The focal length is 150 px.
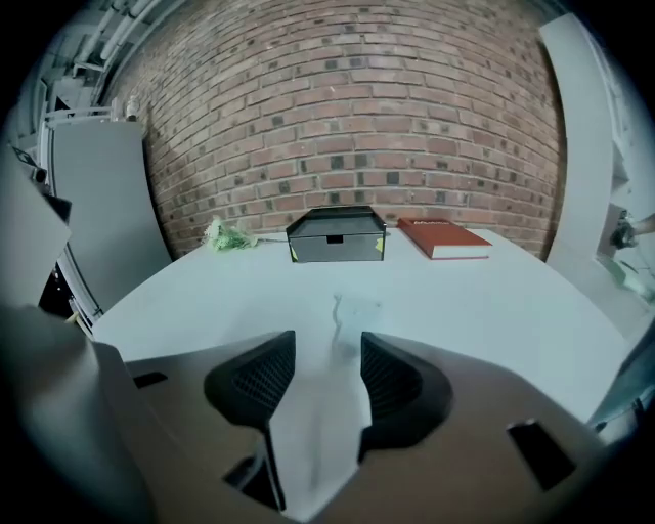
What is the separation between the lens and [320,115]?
388mm

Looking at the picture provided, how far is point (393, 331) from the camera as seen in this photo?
0.545ft

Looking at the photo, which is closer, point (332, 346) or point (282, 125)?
point (332, 346)

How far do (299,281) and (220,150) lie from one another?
625 millimetres

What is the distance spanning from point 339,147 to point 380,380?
554mm

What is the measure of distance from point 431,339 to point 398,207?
0.453 m

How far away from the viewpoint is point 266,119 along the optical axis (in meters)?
0.404

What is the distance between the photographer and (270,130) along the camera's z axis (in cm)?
42.4

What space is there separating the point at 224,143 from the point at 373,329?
0.750m

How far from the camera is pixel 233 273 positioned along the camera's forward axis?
0.325 meters

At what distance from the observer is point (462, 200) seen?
0.437 metres

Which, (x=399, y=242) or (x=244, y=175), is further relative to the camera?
(x=244, y=175)

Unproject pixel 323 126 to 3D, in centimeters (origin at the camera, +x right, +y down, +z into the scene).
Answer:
(-1.7, -41.9, 40.6)

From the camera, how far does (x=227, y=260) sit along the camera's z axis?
395 millimetres

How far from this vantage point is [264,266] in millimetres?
343

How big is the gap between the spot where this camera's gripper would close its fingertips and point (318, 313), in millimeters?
102

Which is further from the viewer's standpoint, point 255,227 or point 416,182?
point 255,227

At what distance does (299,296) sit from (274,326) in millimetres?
65

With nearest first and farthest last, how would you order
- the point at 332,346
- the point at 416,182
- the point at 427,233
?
the point at 332,346 < the point at 427,233 < the point at 416,182

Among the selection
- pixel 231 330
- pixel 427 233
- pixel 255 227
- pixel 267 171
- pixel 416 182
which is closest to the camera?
pixel 231 330

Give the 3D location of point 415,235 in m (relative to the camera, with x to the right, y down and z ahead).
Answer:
(0.231, -0.060, 0.385)

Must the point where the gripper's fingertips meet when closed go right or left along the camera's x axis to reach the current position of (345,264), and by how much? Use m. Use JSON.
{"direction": "right", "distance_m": 0.040}

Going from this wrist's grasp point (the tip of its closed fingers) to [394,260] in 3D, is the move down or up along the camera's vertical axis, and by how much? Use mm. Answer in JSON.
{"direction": "up", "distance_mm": 48}

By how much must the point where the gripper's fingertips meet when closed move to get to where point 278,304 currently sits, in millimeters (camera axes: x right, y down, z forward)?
(-71, 19, 120)

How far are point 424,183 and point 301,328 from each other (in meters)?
0.552

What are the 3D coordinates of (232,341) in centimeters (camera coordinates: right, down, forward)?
(-12.4, 10.8, 16.7)

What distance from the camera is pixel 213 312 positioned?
0.702 feet
